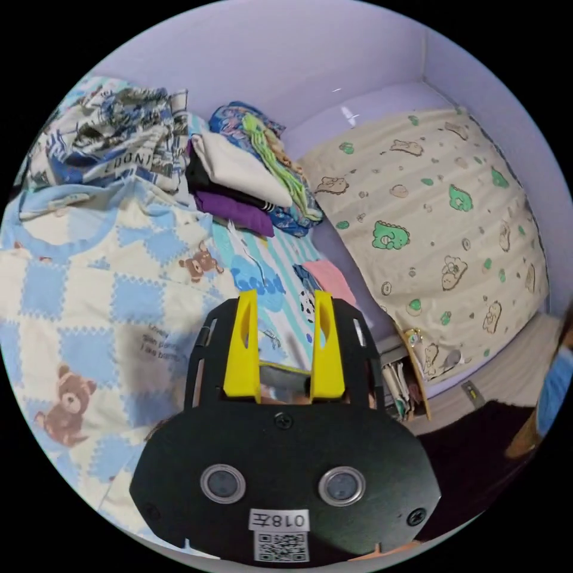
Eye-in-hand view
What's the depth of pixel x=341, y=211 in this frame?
Its depth is about 109.4 cm.

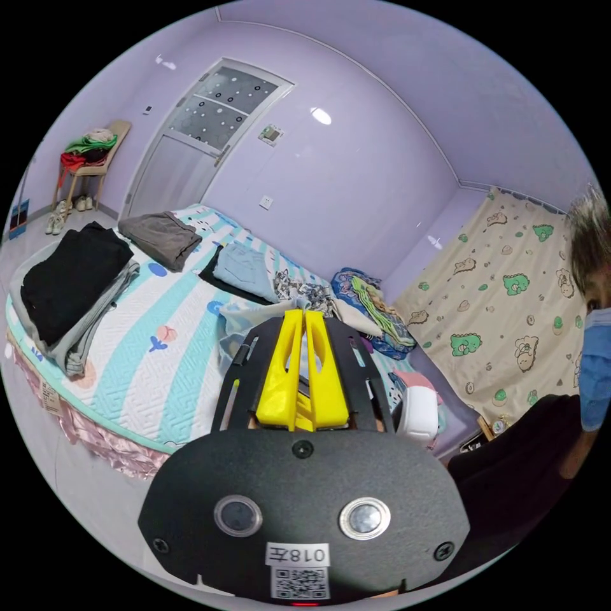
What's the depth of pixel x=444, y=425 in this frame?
Its depth is about 102.3 cm.

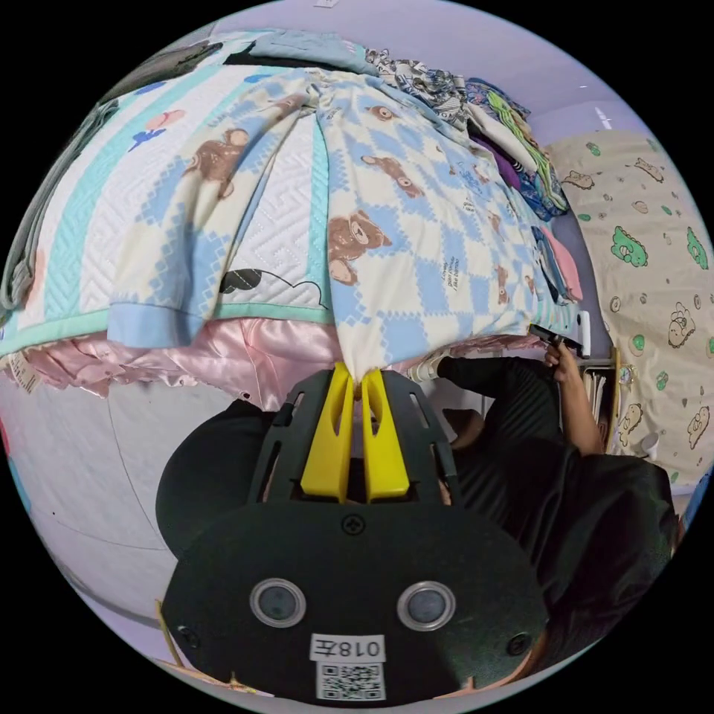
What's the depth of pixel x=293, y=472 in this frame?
Its depth is about 6.4 cm.

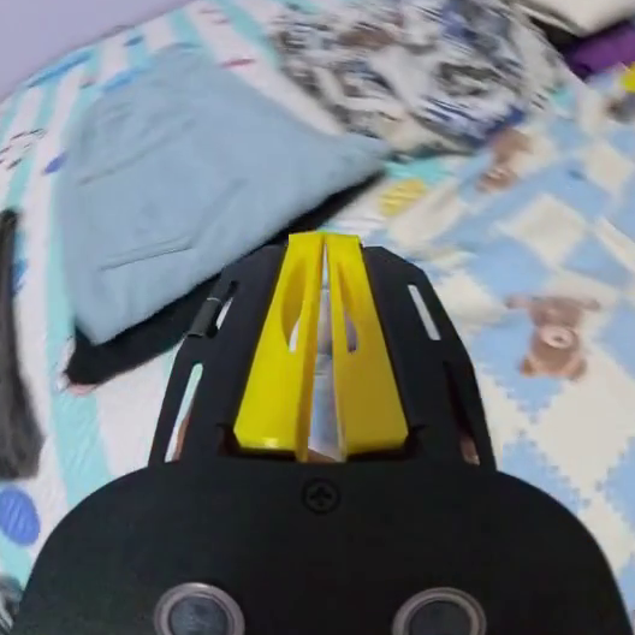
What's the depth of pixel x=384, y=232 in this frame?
Its depth is about 34.0 cm.

